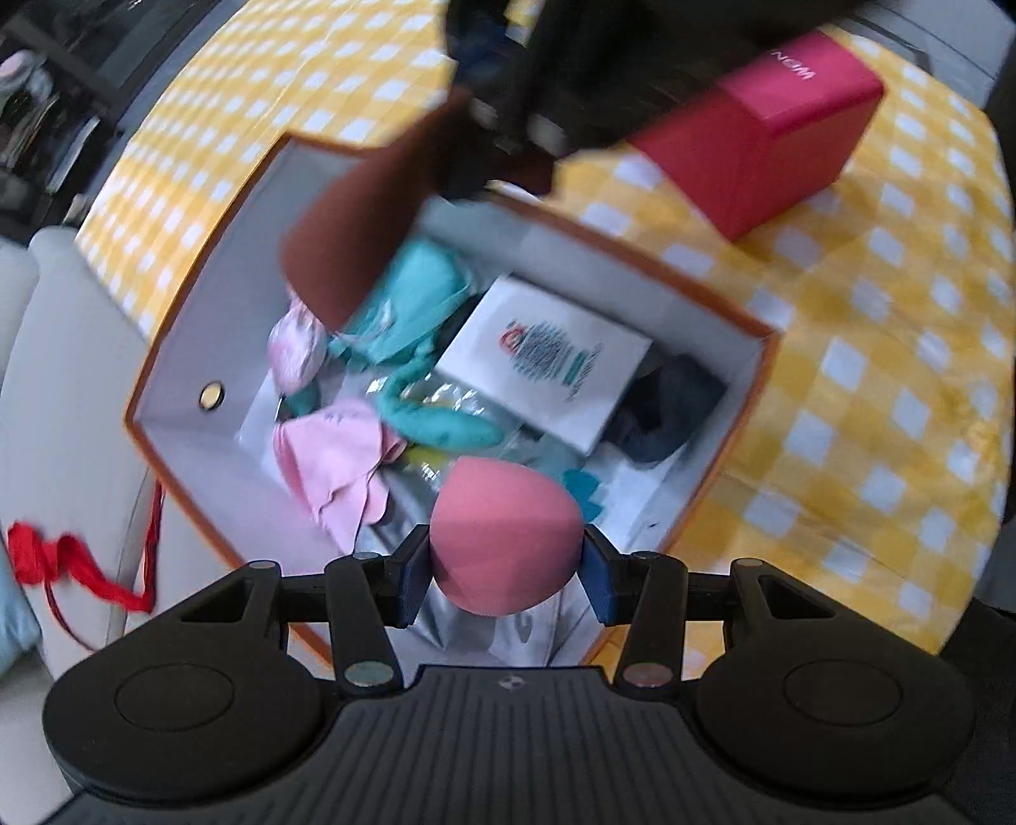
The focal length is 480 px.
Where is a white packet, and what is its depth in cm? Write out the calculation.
Position in the image: (547, 359)
Opposite edges: (512, 413), (573, 303)
Size in the image = sqrt((573 - 512)^2 + (413 - 303)^2) = 126 px
True size ≈ 6.2 cm
Distance = focal length * true size / size in the image = 480 * 6.2 / 126 = 23.6 cm
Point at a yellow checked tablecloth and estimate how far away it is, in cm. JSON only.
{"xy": [889, 381], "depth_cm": 22.8}
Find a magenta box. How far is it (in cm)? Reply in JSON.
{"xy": [762, 127], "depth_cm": 15.6}
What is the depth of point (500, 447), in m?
0.238
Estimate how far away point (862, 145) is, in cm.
24.5
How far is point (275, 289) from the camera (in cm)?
28.7
